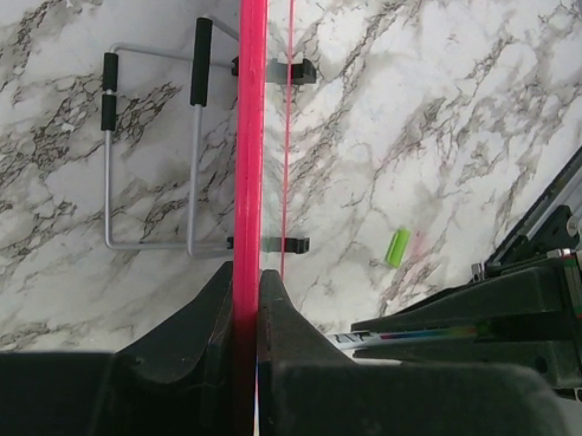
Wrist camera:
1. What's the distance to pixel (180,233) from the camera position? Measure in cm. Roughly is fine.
38
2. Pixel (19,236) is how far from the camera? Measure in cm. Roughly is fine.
31
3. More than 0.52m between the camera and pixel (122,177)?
No
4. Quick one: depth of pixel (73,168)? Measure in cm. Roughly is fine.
33
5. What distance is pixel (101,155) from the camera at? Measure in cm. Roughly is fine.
34
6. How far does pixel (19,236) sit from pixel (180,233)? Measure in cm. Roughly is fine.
12
